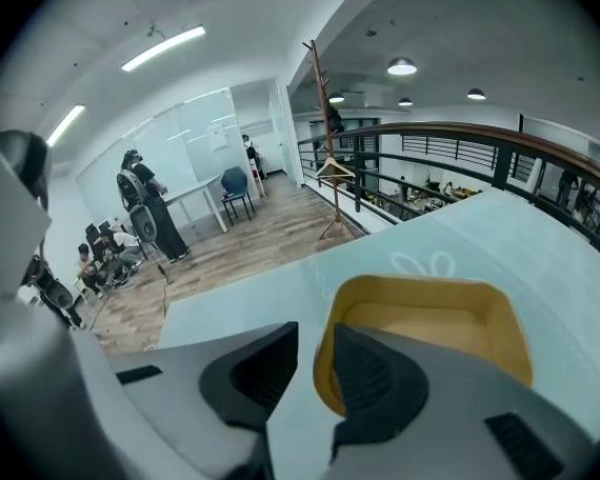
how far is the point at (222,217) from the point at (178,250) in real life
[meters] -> 1.16 meters
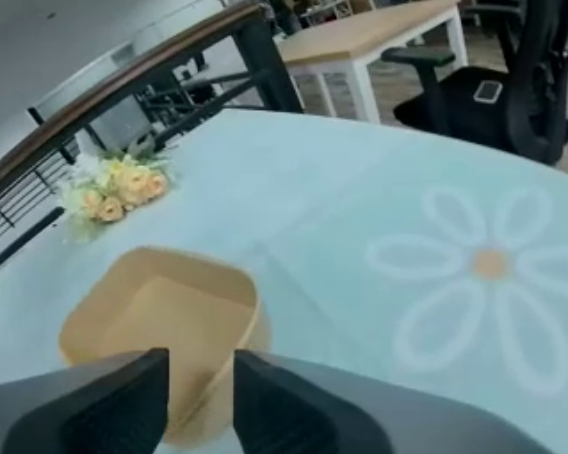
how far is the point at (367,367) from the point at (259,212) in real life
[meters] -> 0.18 meters
